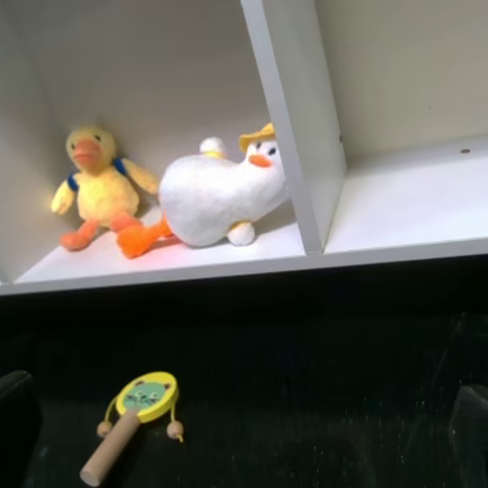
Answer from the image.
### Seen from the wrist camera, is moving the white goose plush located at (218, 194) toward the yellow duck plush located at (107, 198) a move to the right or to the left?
Left

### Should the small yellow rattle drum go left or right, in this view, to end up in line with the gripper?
Right

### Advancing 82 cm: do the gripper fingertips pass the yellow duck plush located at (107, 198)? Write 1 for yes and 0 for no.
1

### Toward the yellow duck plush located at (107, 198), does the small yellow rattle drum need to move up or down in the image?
Up

